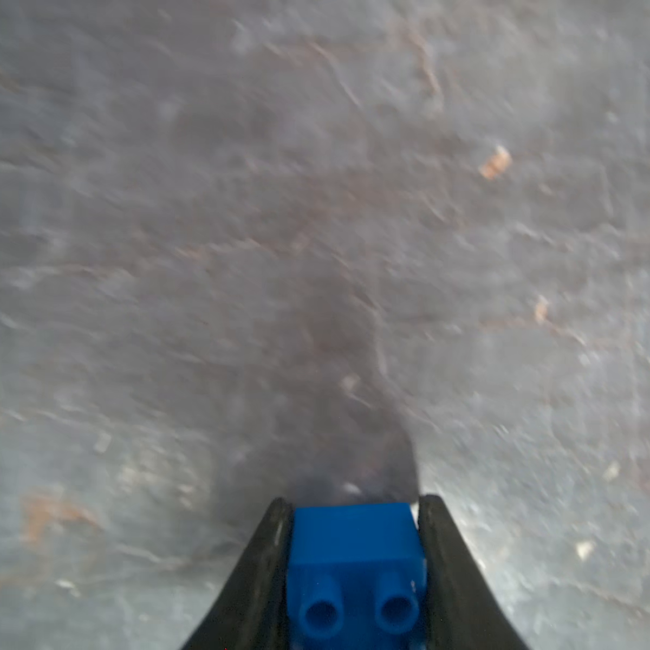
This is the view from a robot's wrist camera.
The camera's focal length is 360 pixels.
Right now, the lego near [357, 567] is 20 millimeters from the gripper tips.
